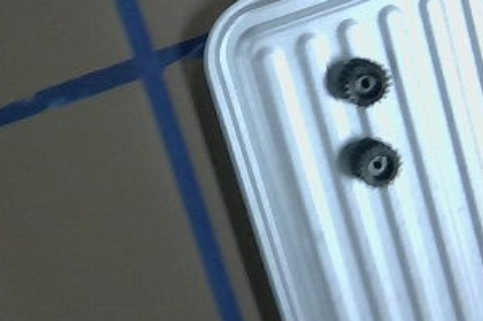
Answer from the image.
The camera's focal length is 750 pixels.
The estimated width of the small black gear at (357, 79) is 2.6 centimeters.
